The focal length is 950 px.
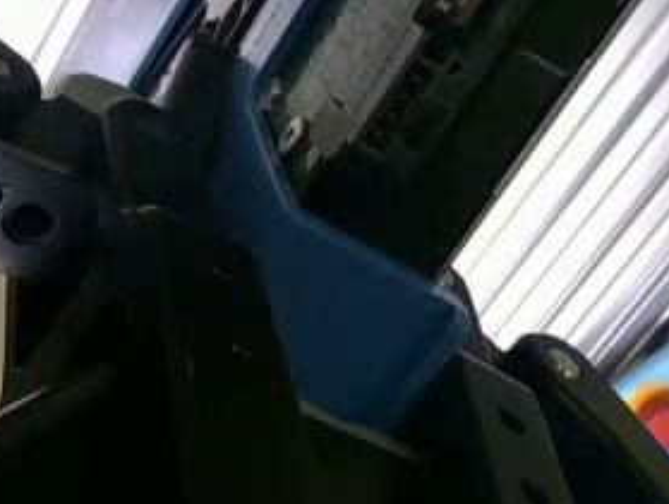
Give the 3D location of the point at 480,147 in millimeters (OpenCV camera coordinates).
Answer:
(18, -13, 122)

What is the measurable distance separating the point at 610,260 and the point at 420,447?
0.48 m

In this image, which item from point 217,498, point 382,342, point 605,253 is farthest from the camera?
point 605,253

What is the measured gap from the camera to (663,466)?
0.12 metres

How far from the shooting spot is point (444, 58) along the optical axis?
0.12 meters

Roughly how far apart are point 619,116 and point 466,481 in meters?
0.47

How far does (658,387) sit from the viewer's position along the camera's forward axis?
0.57 meters

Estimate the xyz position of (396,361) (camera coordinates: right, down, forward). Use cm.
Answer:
(0.7, 1.3, 11.9)

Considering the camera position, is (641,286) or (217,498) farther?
(641,286)

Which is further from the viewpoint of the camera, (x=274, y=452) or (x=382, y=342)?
(x=382, y=342)

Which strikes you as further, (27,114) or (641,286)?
(641,286)

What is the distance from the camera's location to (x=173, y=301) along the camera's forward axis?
0.289 ft

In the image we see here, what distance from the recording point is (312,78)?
0.14m

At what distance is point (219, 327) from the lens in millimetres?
89

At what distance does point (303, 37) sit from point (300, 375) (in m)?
0.05

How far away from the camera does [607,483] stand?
0.12 m

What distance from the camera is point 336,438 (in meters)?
0.10

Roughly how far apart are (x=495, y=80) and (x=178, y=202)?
0.141ft

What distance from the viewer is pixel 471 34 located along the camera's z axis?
0.12 m

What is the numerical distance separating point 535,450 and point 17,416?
0.05 meters

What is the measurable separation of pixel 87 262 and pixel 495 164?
0.05m

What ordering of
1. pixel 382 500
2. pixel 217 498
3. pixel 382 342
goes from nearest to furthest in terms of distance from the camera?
pixel 217 498, pixel 382 500, pixel 382 342

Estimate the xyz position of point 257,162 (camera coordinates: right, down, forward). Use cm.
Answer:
(-1.0, -1.2, 12.7)
